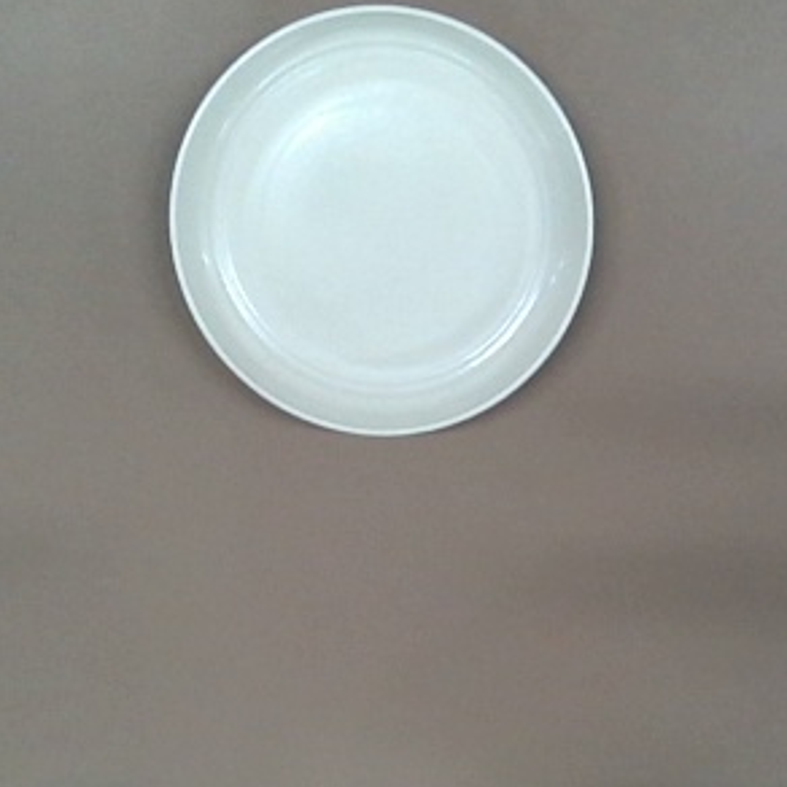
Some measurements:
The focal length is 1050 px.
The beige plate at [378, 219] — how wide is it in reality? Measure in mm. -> 201 mm
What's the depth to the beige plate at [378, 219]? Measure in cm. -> 50.9 cm
